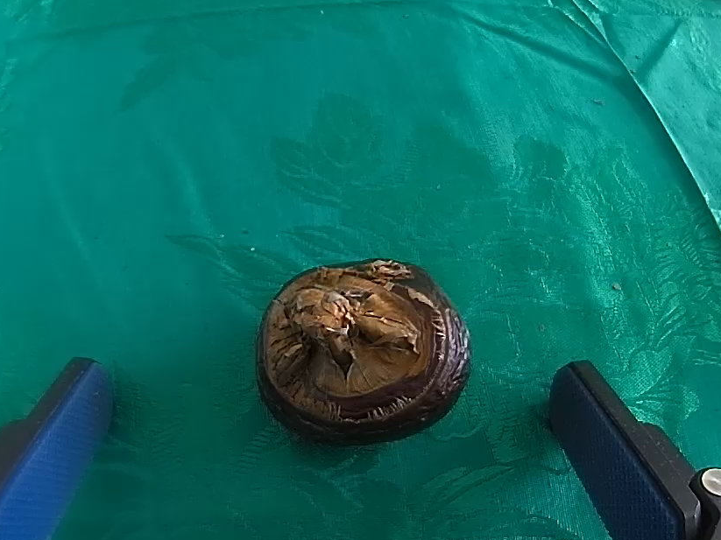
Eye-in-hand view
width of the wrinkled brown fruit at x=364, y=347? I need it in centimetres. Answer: Something like 4.0 cm.
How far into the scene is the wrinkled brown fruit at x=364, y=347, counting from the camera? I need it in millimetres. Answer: 92 mm from the camera.
